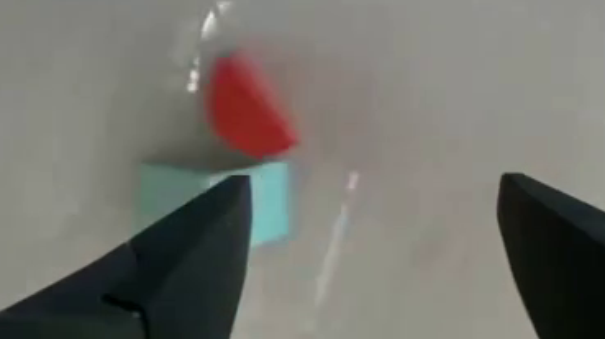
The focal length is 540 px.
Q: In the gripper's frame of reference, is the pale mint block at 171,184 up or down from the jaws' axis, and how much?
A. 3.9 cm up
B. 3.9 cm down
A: B. 3.9 cm down
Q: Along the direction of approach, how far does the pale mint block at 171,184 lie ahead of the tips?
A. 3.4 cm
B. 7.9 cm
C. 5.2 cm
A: B. 7.9 cm
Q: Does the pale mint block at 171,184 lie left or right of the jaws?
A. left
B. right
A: A. left
